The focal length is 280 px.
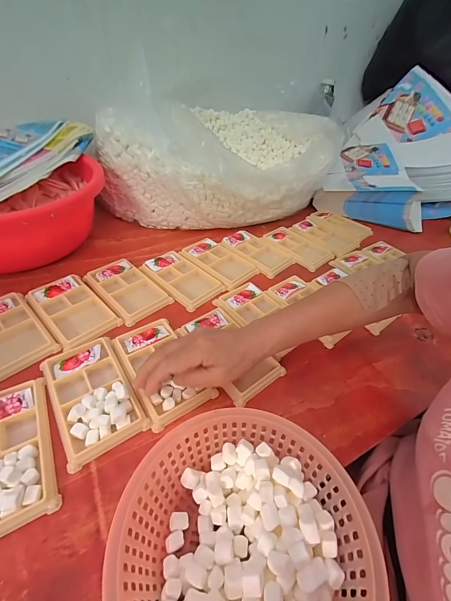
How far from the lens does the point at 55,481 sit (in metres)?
0.251

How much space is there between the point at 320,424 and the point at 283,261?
30.4 cm

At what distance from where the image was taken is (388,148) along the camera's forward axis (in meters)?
0.785

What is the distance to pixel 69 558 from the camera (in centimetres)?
21.8

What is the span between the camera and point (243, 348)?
298 mm

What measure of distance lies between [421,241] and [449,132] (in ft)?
1.243

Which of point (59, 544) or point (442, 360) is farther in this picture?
point (442, 360)

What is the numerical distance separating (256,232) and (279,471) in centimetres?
46.8

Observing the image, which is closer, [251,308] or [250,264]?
[251,308]

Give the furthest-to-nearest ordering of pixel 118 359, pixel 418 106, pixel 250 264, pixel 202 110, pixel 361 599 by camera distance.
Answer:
pixel 418 106 → pixel 202 110 → pixel 250 264 → pixel 118 359 → pixel 361 599

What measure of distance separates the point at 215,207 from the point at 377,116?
68.3cm

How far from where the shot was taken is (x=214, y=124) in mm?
713

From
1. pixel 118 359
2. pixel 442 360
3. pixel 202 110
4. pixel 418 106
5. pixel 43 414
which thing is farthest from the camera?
pixel 418 106

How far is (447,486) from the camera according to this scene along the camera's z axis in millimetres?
202

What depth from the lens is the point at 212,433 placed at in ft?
0.824

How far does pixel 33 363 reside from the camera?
333 mm

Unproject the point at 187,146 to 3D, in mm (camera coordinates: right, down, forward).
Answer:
(-66, -272, 490)

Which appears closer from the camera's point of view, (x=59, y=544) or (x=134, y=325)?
(x=59, y=544)

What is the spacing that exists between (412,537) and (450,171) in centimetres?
81.9

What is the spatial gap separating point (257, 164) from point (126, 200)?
35.0 centimetres

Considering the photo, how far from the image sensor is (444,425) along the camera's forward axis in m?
0.227

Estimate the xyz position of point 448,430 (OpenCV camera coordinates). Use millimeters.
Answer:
(178, 103, 222)

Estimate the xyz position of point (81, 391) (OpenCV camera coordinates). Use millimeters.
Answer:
(-167, 105, 322)
